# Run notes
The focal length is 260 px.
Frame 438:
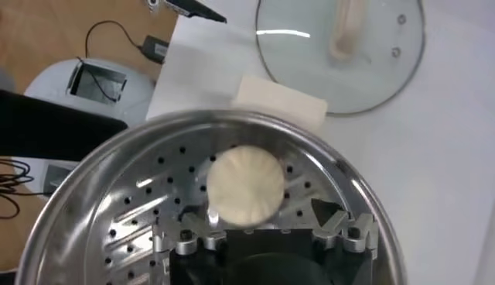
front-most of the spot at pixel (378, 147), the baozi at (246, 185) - the baozi at (246, 185)
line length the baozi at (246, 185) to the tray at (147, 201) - 108 mm
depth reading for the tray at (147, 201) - 262 mm
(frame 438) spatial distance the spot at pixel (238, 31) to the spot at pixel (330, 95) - 180 mm
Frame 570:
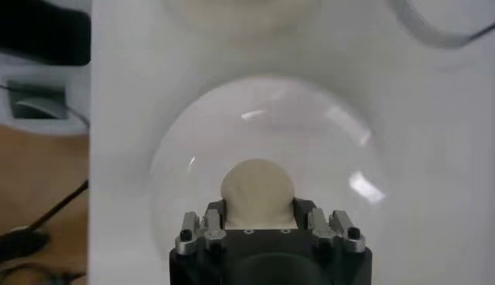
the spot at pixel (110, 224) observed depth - 332 mm
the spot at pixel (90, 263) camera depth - 331 mm
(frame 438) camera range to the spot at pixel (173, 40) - 413 mm
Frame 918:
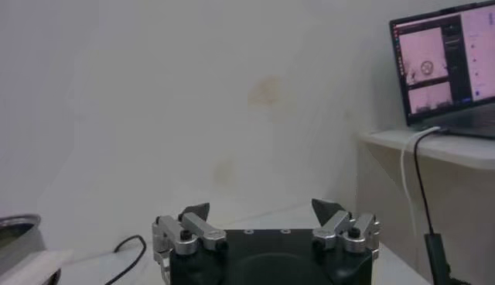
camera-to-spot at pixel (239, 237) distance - 161 mm
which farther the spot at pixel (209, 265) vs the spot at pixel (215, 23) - the spot at pixel (215, 23)
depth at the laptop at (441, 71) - 616 mm
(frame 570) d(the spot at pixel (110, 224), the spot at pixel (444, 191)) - 481 mm
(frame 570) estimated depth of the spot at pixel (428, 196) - 379 mm
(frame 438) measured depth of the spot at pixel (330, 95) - 414 mm
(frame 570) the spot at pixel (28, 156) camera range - 1014 mm
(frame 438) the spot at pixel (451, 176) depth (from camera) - 417 mm
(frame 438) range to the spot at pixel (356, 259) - 138 mm
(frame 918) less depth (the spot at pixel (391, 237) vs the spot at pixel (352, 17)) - the spot at pixel (352, 17)
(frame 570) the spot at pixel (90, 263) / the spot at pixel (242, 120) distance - 274 mm
